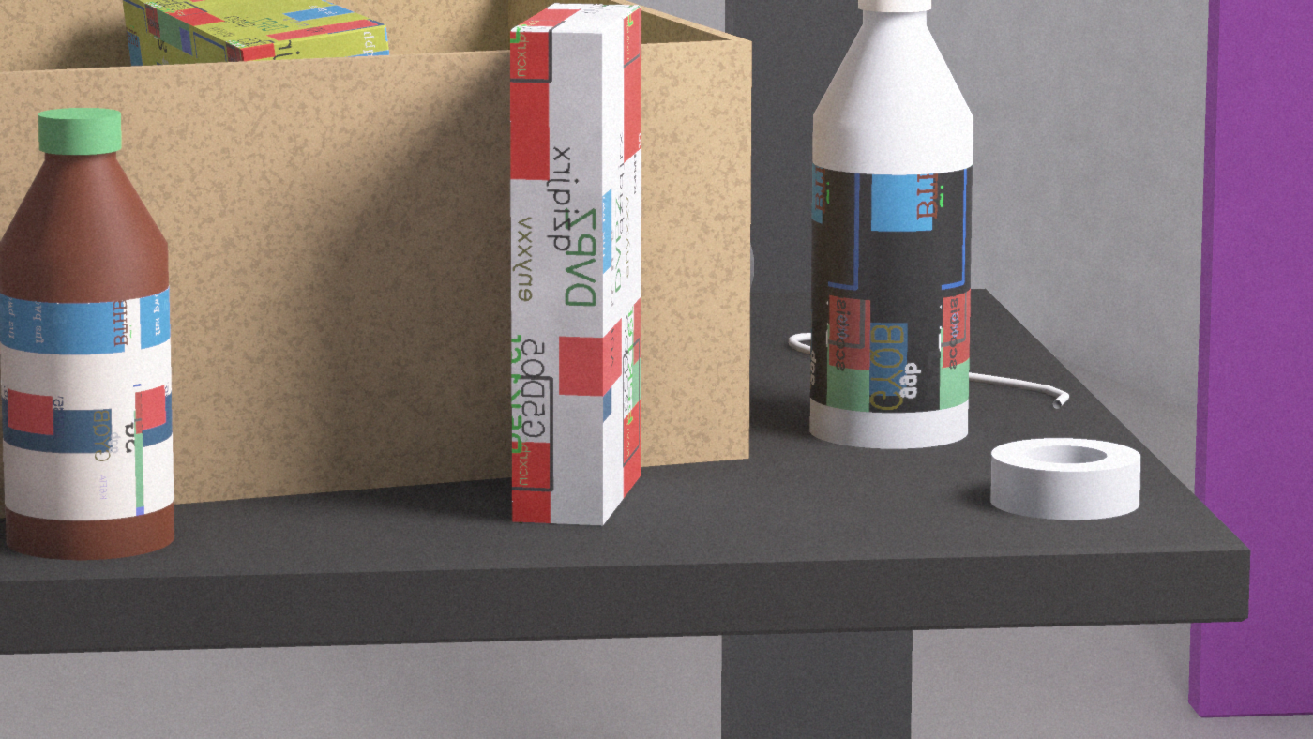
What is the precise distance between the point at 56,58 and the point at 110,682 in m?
2.72

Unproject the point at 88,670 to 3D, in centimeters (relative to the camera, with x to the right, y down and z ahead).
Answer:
(-62.3, 33.0, 456.7)

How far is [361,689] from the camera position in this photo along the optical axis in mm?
4493

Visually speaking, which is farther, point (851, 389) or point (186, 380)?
point (851, 389)

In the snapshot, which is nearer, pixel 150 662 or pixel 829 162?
pixel 829 162

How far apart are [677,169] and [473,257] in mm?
91

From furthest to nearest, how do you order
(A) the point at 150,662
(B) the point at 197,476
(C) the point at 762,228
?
(A) the point at 150,662, (C) the point at 762,228, (B) the point at 197,476

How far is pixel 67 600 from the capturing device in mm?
1504

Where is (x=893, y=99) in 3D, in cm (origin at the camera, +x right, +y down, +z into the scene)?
(9.6, -10.9, 168.2)

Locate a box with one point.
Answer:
[575,262]

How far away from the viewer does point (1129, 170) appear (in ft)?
19.71

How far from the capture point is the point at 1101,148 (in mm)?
6085

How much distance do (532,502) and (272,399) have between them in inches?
4.55

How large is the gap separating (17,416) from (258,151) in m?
0.15

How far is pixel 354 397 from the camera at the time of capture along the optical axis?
1.62 meters

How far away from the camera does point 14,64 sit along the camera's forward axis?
185.1 centimetres

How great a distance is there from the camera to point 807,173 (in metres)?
3.24

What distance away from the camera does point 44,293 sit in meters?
1.50

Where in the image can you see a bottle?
[891,240]
